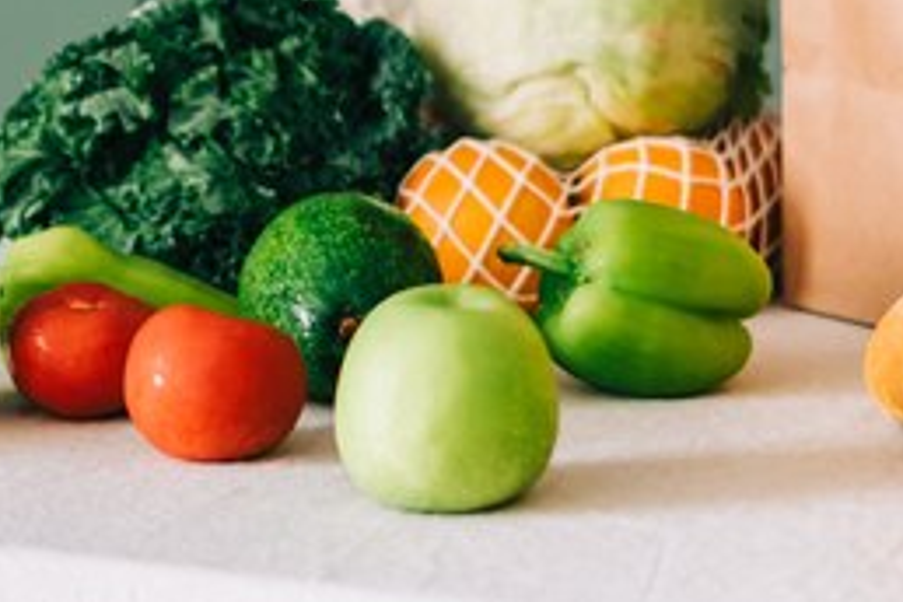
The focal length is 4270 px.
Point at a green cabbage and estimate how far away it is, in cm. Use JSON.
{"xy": [593, 8], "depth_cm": 172.3}
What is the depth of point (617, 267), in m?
1.55
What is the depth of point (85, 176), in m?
1.64
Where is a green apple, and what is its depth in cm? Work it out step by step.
Location: (446, 400)
Opposite edges: (418, 509), (474, 288)
Size in pixels = √((474 − 418)² + (509 − 288)²) = 228 px
Real size ≈ 7.5 cm
Distance = focal length × real size / size in pixels = 4270 × 7.5 / 228 = 140.5 cm
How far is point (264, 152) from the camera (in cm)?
163.5
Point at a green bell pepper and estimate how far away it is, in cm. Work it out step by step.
Location: (649, 299)
Opposite edges: (502, 253), (764, 306)
Size in pixels = √((764 − 502)² + (306 − 253)²) = 267 px
Real size ≈ 9.7 cm
Distance = focal length × real size / size in pixels = 4270 × 9.7 / 267 = 155.1 cm
